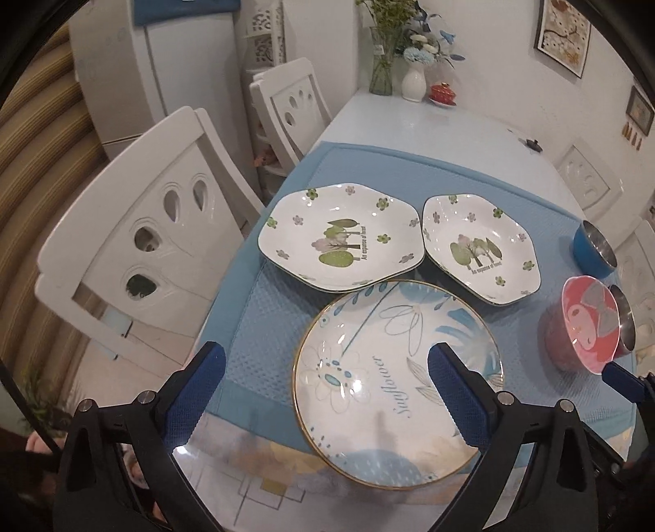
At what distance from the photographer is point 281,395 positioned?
19.8 cm

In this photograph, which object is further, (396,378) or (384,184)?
(384,184)

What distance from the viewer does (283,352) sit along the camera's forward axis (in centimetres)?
22.1

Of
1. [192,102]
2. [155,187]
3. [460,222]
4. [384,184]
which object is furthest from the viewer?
[192,102]

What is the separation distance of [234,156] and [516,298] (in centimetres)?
121.0

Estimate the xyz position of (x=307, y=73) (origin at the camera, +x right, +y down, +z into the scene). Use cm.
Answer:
(-5.0, -56.9, 55.1)

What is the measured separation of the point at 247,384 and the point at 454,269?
0.836 feet

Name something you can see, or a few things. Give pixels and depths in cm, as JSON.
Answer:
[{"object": "round blue-flowered plate", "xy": [393, 368], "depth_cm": 20.5}, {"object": "red lidded cup", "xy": [442, 92], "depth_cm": 65.4}, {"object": "blue mat", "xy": [254, 311], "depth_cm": 24.3}]

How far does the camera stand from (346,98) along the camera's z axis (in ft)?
2.387

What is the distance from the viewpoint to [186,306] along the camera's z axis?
30.8 cm

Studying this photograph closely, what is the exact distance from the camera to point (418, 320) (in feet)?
0.744

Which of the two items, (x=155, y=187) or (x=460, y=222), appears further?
(x=460, y=222)

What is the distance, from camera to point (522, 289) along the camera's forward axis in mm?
229

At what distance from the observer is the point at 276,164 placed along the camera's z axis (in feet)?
3.459

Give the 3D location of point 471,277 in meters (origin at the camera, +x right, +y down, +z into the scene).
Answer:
(0.175, 0.007, 0.261)

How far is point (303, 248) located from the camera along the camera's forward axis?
0.286 m

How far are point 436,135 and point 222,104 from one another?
86.5 cm
